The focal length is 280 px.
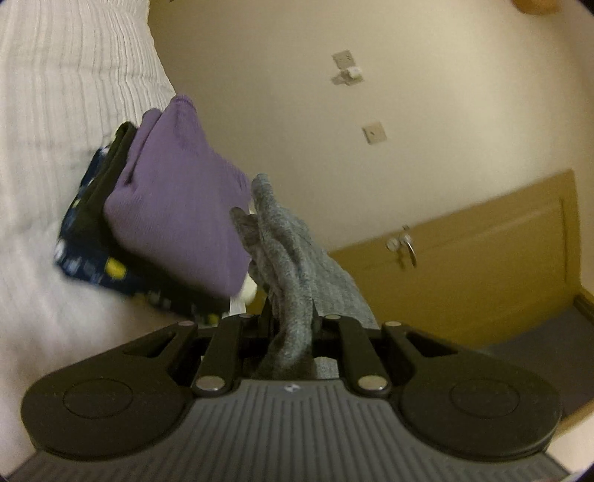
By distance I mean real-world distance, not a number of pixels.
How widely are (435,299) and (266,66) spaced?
4.712ft

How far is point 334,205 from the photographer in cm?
137.8

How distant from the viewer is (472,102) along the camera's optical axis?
1029 millimetres

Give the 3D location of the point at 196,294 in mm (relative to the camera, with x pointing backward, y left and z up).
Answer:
(-414, 158, -79)

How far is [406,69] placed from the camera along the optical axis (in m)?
1.04

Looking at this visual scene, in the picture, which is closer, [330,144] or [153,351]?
[153,351]

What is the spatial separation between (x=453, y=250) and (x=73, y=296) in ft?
4.42

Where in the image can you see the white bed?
(56,111)

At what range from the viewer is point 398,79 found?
3.526ft

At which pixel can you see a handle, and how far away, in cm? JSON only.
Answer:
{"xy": [406, 238], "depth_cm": 123.6}

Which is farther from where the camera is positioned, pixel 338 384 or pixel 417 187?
pixel 417 187

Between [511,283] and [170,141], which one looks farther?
[511,283]

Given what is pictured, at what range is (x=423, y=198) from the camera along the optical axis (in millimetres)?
1269

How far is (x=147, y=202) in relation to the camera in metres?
0.27

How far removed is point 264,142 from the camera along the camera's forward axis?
4.369 ft

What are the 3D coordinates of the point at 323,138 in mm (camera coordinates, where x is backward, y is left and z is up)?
(-1265, -137, 521)

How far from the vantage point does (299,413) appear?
0.172 feet

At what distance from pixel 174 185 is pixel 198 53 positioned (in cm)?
139.9

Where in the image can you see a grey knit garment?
[290,260]

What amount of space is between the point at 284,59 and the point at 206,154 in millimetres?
1118
